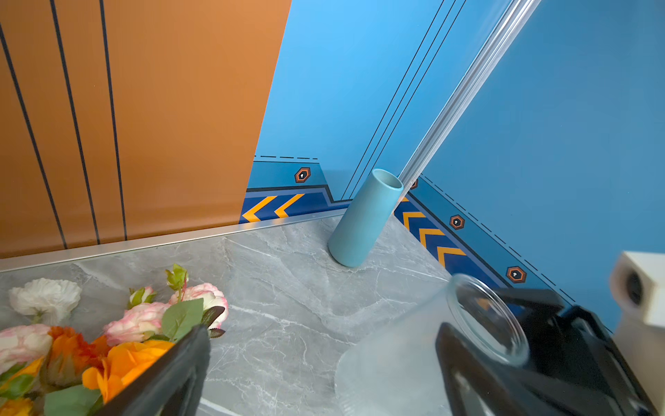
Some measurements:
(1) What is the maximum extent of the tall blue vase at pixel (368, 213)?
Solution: It comes to about 22.0 centimeters.
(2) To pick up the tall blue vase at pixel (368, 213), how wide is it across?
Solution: It's about 8.5 centimeters across.
